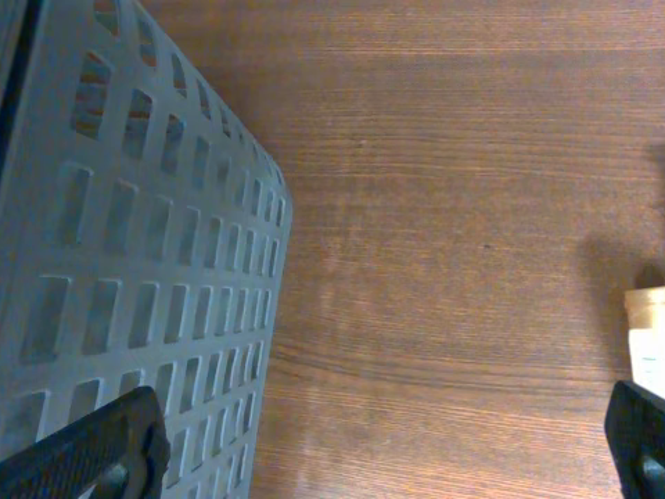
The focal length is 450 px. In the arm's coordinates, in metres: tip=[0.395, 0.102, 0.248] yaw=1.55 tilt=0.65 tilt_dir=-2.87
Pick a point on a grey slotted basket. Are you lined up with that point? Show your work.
Grey slotted basket: pixel (129, 275)
Going straight down, the gripper lands at: (458, 347)
Gap right in the image ~ -0.114 m
Gap up in the image ~ 0.036 m
Image right, in the arm's axes = (cos(yaw), sin(yaw)) = (cos(1.55), sin(1.55)) = (0.021, 1.000)
Image up, in the arm's axes = (-sin(yaw), cos(yaw)) = (-1.000, 0.021)
Move = gap right * image right + gap up * image up = -0.114 * (0.021, 1.000) + 0.036 * (-1.000, 0.021) = (-0.038, -0.113) m
Target = tip + move = (0.395, 0.102) + (-0.038, -0.113) = (0.357, -0.011) m
Length of the move = sqrt((-0.038)**2 + (-0.113)**2) = 0.119 m
Lined up (within 0.02 m)? 0.119 >= 0.02, so no
